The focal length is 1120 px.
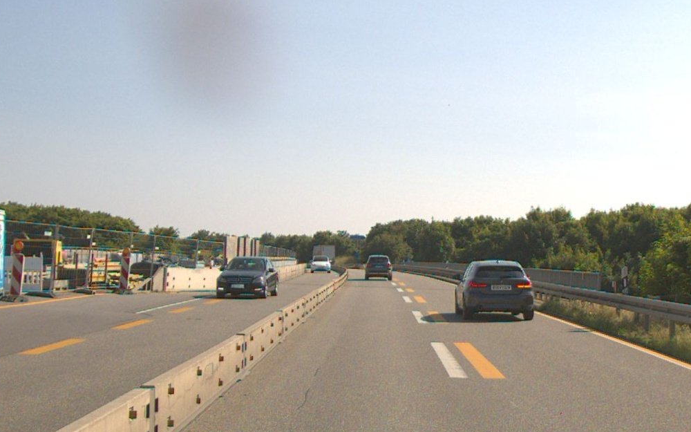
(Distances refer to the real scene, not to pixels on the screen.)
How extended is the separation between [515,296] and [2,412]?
17.3 metres

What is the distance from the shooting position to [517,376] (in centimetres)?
1475

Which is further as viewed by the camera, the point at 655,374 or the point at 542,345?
the point at 542,345

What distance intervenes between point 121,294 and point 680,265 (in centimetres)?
1863

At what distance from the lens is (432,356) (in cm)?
1755

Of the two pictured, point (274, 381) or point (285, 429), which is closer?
point (285, 429)

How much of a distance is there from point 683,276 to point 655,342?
52.5 feet

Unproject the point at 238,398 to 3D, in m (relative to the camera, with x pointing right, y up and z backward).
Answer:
(-1.18, -1.92, -12.37)

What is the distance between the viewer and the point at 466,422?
10.6 m

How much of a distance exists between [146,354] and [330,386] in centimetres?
513

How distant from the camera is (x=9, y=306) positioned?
89.6ft

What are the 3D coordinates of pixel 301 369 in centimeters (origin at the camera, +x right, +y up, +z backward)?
(-61, -204, -1555)

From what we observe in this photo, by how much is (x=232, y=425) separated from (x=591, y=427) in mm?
3331

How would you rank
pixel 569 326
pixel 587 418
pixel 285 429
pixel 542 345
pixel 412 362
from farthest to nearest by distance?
pixel 569 326, pixel 542 345, pixel 412 362, pixel 587 418, pixel 285 429

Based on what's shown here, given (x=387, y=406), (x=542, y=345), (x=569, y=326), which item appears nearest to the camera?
(x=387, y=406)

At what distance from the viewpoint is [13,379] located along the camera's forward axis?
1393 cm

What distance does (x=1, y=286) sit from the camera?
30.4m

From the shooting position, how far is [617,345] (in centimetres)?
1959

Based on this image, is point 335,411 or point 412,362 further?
point 412,362

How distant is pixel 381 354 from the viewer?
18.0 meters

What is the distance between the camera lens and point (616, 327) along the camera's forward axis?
23894mm

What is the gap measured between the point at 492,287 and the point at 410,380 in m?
12.9

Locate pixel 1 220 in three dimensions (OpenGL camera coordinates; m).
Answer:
(-9.15, -0.14, -30.31)
